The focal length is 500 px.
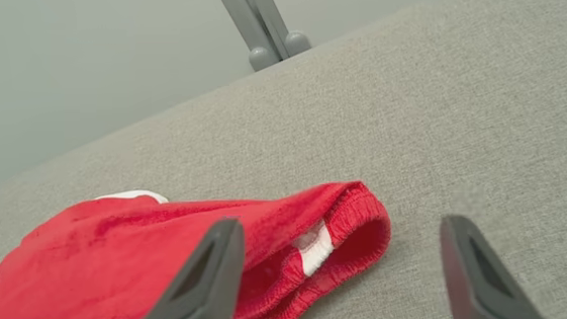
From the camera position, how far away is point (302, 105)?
42.2cm

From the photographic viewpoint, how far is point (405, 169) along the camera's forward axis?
0.313m

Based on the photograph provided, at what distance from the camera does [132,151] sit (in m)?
0.504

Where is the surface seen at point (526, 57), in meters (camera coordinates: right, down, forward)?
(0.173, -0.073, 0.347)

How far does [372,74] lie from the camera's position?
1.361 feet

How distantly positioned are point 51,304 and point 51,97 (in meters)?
0.781

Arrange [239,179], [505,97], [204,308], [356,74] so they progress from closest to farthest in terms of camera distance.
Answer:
1. [204,308]
2. [505,97]
3. [239,179]
4. [356,74]

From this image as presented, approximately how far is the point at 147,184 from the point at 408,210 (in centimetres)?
23.8

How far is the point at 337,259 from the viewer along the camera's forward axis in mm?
263

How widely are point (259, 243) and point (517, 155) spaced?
16.1 cm

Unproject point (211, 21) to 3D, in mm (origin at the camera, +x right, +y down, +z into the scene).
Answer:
(-118, -229, 862)

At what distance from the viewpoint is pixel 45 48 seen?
0.886 meters

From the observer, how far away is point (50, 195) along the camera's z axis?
507 millimetres

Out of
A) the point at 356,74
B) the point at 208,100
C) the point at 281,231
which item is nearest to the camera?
the point at 281,231

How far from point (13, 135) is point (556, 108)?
0.974 metres

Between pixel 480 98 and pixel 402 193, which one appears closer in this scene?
pixel 402 193

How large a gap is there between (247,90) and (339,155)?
181mm

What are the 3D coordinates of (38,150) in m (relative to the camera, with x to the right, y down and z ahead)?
(-0.479, -0.016, 1.016)

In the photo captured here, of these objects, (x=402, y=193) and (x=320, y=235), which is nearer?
(x=320, y=235)

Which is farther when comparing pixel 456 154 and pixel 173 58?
pixel 173 58

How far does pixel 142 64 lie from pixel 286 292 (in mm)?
733

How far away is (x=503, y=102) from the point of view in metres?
0.321

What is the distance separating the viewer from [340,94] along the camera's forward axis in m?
0.409
